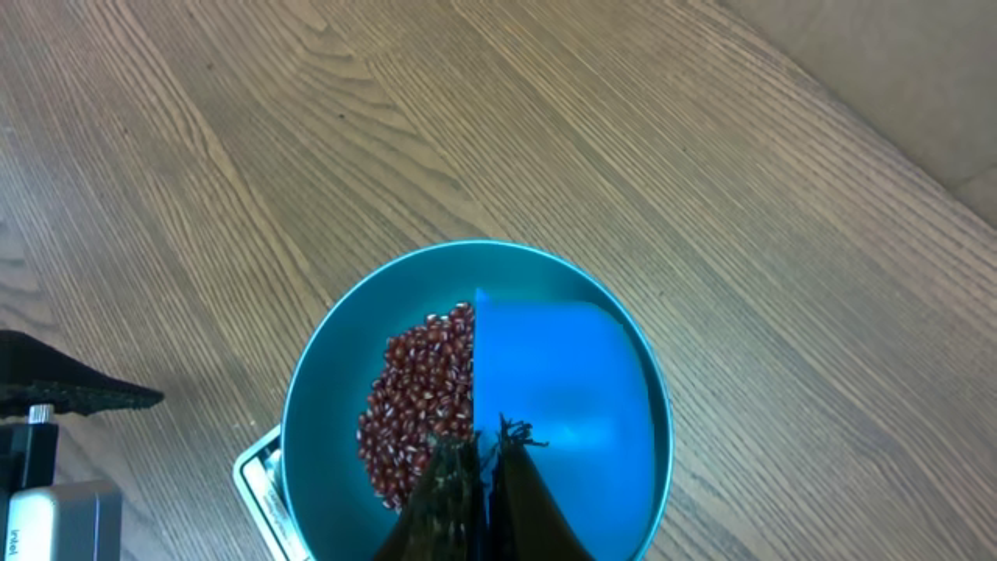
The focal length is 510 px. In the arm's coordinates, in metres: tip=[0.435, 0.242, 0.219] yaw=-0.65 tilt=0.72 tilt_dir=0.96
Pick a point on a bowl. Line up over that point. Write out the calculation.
Bowl: pixel (433, 278)
Where the gripper would land: (507, 440)
Offset right in the picture ≈ -0.037 m
Offset up in the picture ≈ 0.080 m
Picture right, in the arm's axes = (cos(yaw), sin(yaw)) = (cos(-0.65), sin(-0.65)) = (0.796, -0.605)
Picture up, in the arm's axes = (-sin(yaw), cos(yaw)) = (0.605, 0.796)
Move = offset right * picture right + offset up * picture up = -0.037 * (0.796, -0.605) + 0.080 * (0.605, 0.796) = (0.019, 0.086) m
Target = tip + move = (0.435, 0.242) + (0.019, 0.086) = (0.454, 0.328) m
Length of the move = sqrt(0.019^2 + 0.086^2) = 0.088 m
Lined up already (within 0.02 m)? 0.088 >= 0.02, so no
